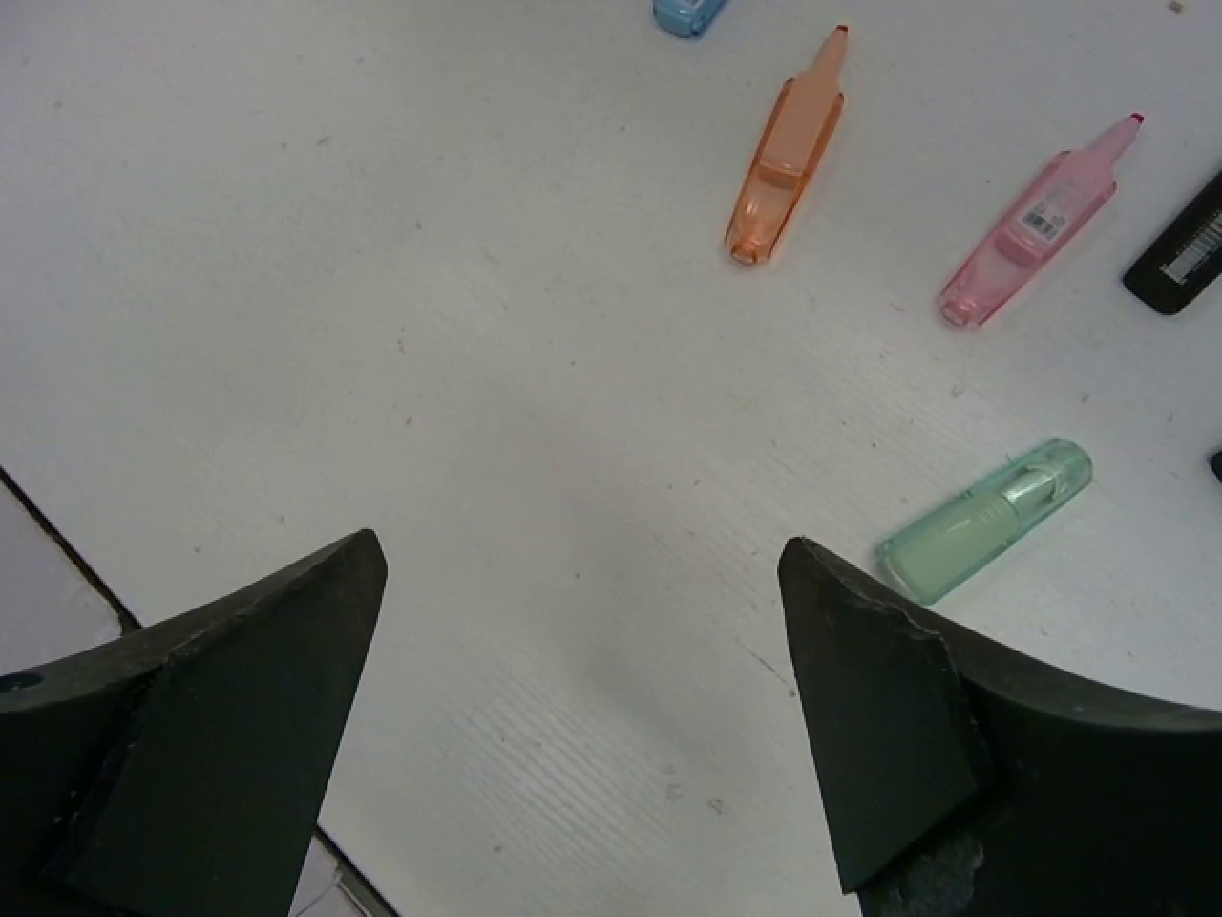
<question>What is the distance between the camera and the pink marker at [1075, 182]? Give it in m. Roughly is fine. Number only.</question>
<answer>0.29</answer>
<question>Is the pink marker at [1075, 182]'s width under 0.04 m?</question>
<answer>yes</answer>
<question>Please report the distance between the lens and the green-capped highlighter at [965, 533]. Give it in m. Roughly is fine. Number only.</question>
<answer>0.27</answer>
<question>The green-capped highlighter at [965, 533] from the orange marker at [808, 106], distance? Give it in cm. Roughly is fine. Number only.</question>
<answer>18</answer>
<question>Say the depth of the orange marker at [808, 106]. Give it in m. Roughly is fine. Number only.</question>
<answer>0.31</answer>
